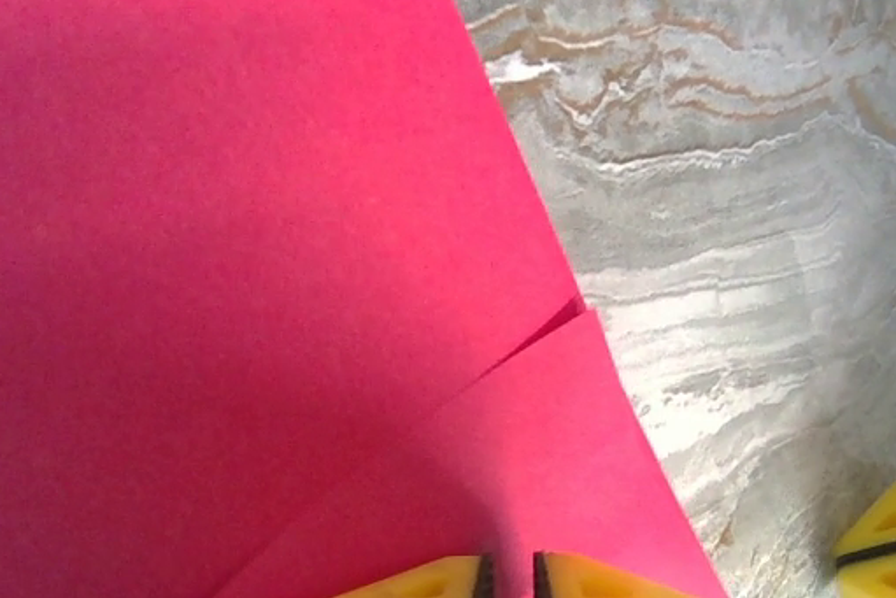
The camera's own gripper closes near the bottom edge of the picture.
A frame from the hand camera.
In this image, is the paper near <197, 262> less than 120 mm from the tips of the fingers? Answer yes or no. Yes
